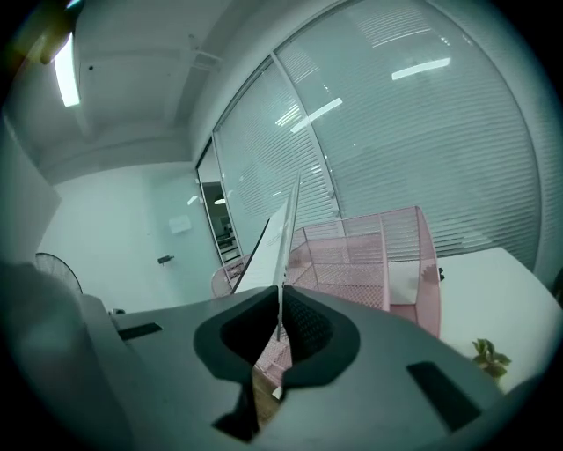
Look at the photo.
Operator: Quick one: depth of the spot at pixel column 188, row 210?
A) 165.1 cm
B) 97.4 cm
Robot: A
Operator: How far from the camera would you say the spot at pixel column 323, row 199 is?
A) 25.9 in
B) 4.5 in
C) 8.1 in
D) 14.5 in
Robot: A
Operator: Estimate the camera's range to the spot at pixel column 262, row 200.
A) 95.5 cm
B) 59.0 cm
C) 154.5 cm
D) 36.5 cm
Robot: A
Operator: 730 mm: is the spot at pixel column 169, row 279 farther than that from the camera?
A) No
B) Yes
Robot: B
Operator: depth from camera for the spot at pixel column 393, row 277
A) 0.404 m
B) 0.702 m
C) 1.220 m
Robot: A
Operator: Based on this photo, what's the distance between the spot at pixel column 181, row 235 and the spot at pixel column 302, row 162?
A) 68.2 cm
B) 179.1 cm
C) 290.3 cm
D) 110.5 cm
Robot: B
